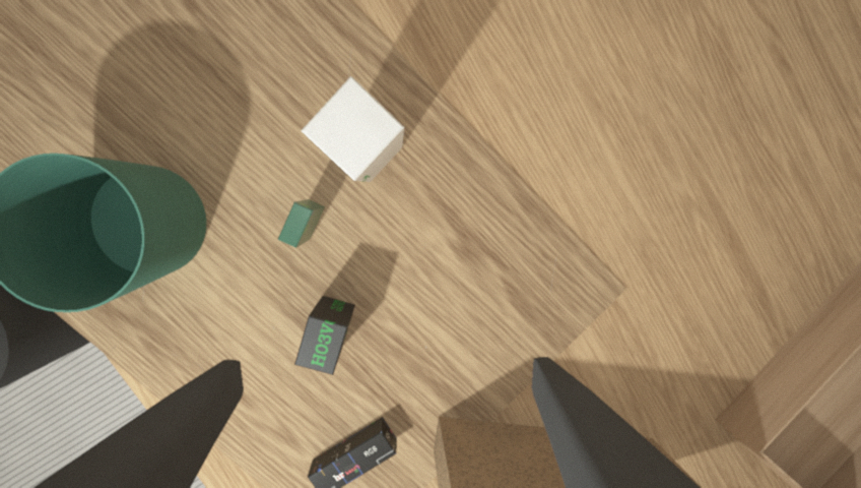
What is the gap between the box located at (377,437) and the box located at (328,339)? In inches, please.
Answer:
2.5
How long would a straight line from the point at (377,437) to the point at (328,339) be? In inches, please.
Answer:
3.8
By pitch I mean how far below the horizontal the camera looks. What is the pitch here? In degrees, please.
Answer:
82
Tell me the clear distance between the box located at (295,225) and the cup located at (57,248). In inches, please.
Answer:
2.4
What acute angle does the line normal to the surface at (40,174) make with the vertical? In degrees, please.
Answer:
89
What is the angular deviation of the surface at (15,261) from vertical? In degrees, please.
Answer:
1
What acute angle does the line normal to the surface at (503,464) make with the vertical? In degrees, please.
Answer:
90
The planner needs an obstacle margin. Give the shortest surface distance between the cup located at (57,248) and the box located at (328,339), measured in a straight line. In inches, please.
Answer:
3.6
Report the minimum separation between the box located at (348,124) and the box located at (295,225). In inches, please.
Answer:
1.4
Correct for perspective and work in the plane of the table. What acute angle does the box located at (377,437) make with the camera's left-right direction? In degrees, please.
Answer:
31
